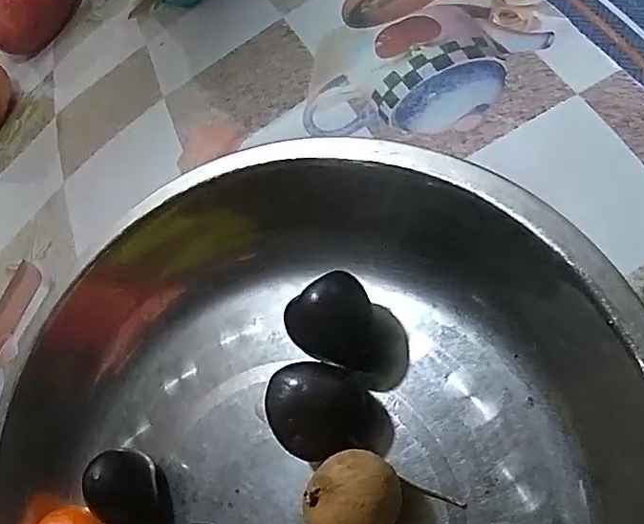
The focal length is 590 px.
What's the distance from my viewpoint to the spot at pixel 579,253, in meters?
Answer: 0.125 meters
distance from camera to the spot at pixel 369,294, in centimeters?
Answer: 18.0 centimeters
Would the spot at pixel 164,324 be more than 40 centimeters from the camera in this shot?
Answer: No
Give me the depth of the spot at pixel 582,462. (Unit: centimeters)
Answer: 13.2 centimeters
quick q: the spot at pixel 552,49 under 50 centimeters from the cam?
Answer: Yes
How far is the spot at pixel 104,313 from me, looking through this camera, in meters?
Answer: 0.203 meters
